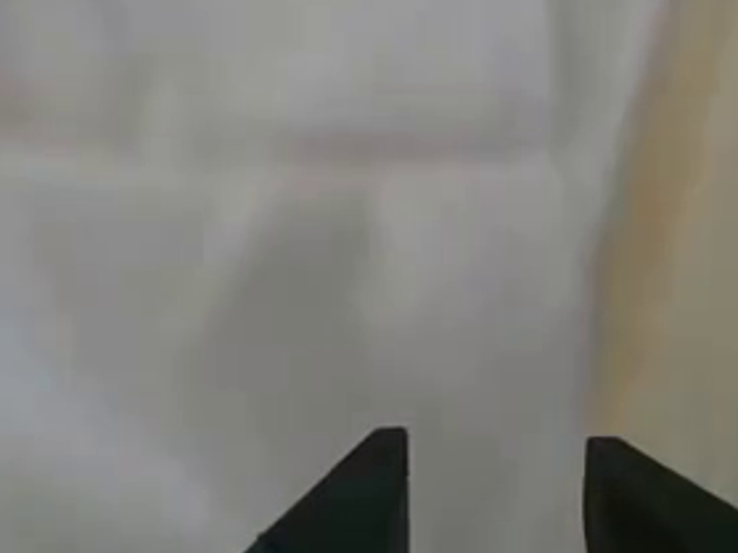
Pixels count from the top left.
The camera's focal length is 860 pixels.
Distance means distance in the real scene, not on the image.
- How far does point column 577, row 154 sit from point column 488, row 398?
- about 2.4 in
- How far does point column 400, row 480 sit from point column 620, row 80?
- about 5.9 in
- How far does point column 120, row 260 sit from point column 675, row 326?
- about 5.1 in
- What is the distance between the camera and point column 675, row 326?
- about 8.1 in
- So how far away from us is point column 427, row 374 in this picture?
- about 7.5 in
- Along the camera's optical axis, how much farther is point column 488, row 398 than point column 400, row 480?
- about 4.2 in
- depth from camera for point column 120, row 260
- about 7.0 in
